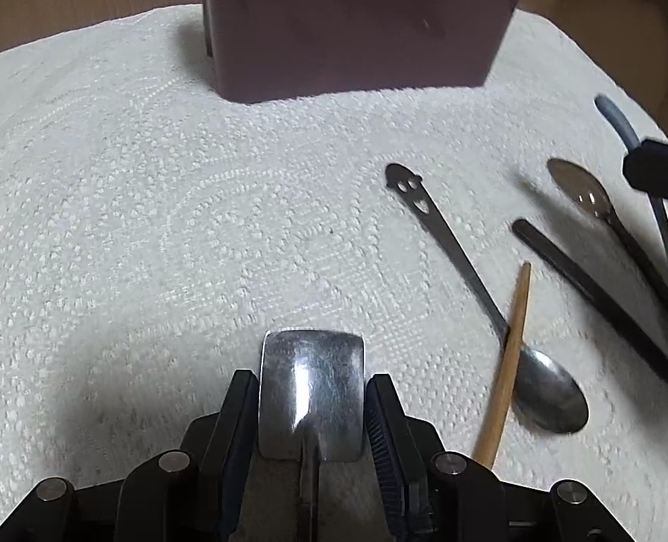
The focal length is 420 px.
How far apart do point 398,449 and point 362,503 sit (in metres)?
0.038

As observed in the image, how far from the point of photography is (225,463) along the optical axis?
0.256ft

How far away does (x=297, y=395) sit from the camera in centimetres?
11.7

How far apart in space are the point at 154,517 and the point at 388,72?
231 mm

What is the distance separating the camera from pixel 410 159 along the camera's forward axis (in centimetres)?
19.3

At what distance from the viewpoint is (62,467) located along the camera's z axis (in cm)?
9.9

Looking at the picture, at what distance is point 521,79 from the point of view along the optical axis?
0.878 feet

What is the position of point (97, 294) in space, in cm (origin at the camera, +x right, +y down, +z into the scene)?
(-8.6, 0.8, 13.3)

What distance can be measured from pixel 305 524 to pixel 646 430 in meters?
0.146

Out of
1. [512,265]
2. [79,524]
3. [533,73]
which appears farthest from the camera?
[533,73]

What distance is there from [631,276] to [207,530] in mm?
215

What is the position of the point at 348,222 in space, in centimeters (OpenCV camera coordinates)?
(0.6, -2.0, 16.6)

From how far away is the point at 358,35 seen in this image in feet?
0.623

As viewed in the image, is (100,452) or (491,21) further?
(491,21)

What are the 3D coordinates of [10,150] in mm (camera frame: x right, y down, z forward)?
(-173, -66, 166)

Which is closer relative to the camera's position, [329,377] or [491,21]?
[329,377]

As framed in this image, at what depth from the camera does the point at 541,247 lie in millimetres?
172

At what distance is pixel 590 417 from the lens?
0.432ft

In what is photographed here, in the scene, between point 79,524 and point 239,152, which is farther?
point 239,152

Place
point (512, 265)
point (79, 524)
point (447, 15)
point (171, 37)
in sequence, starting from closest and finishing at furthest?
point (79, 524) → point (512, 265) → point (447, 15) → point (171, 37)

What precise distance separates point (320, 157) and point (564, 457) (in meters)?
0.162

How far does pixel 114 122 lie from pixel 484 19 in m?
0.216

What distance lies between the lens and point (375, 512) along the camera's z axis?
108 mm
